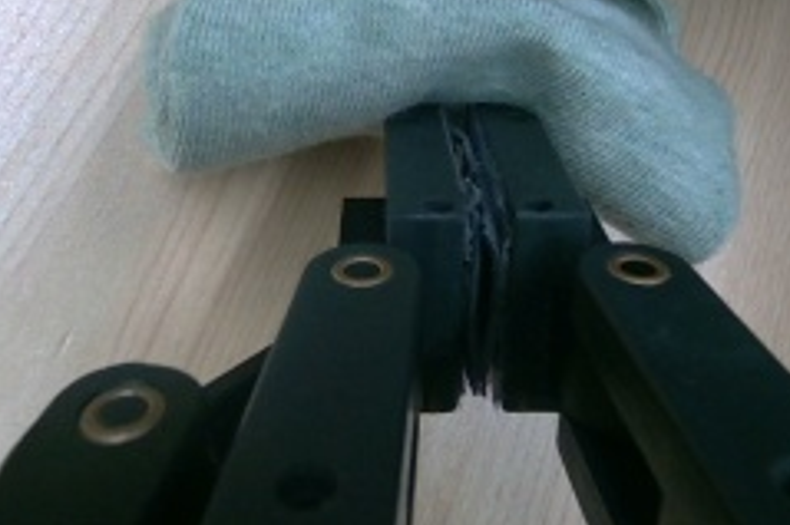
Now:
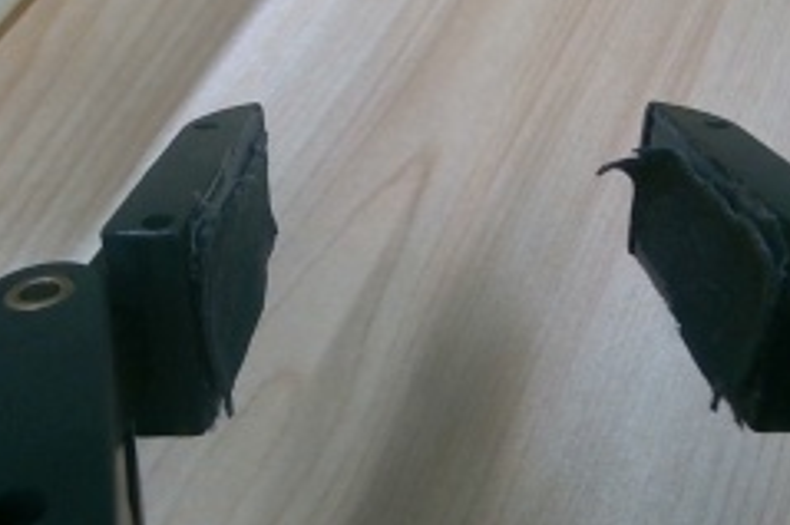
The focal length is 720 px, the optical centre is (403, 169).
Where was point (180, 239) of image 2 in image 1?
on the gripper
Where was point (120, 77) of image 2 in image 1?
out of view
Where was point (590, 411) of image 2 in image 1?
out of view
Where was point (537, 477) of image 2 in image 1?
out of view
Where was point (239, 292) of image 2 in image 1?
on the gripper
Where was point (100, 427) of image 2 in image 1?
on the gripper
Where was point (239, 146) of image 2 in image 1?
on the gripper
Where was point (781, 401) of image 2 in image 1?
on the gripper
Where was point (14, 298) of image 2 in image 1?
on the gripper
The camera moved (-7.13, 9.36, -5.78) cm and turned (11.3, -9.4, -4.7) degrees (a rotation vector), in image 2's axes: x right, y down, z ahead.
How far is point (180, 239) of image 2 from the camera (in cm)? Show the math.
Match in image 1: it moves with the camera, so can't triangulate
Depth ≈ 7.1 cm
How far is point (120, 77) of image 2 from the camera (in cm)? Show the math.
Match in image 1: out of view, so can't triangulate
Depth ≈ 14.9 cm
